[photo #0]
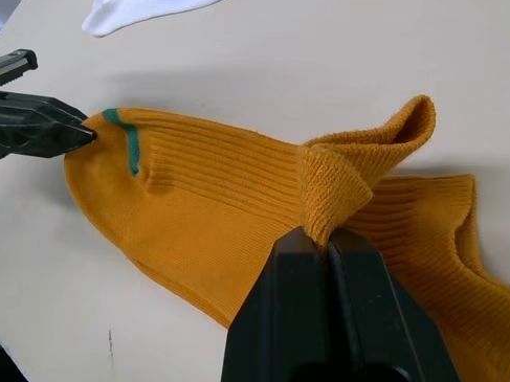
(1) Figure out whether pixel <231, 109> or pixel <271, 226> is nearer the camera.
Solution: Pixel <271, 226>
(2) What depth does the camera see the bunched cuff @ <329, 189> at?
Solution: 8.8 cm
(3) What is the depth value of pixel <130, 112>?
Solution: 21.2 cm
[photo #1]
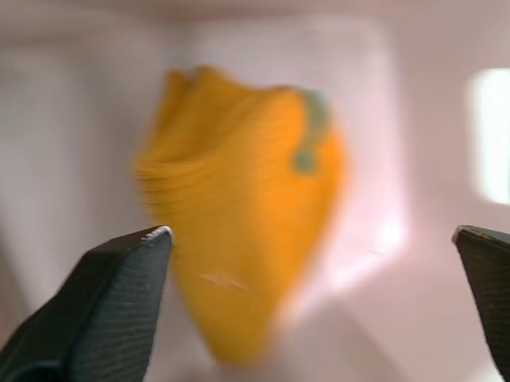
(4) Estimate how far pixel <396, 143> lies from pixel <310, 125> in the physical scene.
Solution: 8.1 cm
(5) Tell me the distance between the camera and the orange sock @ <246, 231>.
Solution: 15.5 cm
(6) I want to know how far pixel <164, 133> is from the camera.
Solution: 14.6 cm
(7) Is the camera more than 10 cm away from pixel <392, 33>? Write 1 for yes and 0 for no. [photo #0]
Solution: 1
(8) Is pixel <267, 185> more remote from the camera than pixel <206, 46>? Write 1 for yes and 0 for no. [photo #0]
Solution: 0
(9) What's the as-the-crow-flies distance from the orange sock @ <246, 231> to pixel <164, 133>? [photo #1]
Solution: 4.6 cm
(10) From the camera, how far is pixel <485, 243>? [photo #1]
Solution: 8.6 cm
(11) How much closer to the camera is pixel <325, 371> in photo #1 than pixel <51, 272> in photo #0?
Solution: 8.9 cm
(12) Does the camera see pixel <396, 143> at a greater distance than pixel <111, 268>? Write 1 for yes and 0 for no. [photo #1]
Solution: 1
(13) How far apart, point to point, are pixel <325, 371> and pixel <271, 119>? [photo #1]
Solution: 10.9 cm
